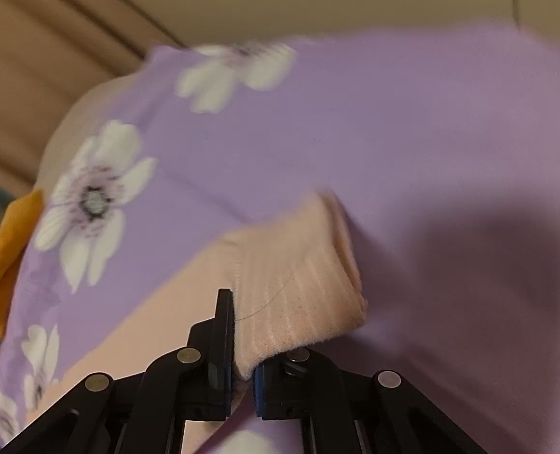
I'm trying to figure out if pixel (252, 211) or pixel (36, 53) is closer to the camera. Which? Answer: pixel (252, 211)
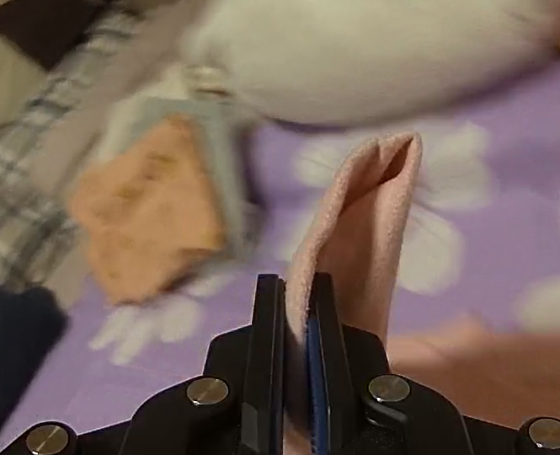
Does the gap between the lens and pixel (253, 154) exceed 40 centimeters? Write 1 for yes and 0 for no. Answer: 1
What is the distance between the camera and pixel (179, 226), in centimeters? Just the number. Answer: 60.8
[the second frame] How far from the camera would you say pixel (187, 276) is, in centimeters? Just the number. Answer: 64.5
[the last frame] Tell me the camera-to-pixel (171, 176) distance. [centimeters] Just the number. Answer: 61.7
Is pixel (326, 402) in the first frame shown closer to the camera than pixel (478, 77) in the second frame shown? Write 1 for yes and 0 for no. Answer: 1
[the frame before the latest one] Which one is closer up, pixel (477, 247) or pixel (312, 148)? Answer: pixel (477, 247)
